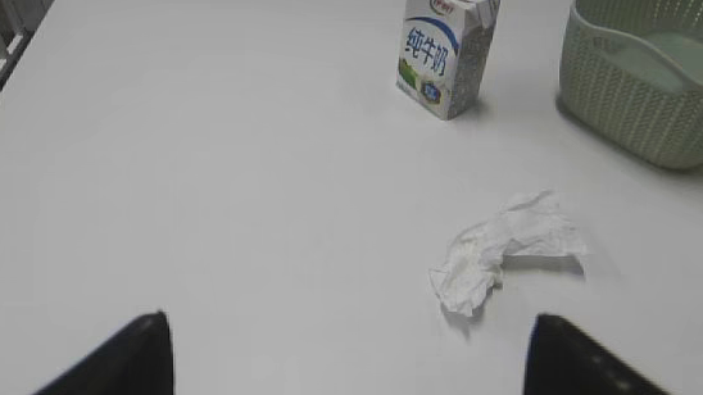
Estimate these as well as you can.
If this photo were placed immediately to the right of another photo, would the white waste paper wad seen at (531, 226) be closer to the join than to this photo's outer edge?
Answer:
no
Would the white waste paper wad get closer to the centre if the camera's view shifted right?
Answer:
yes
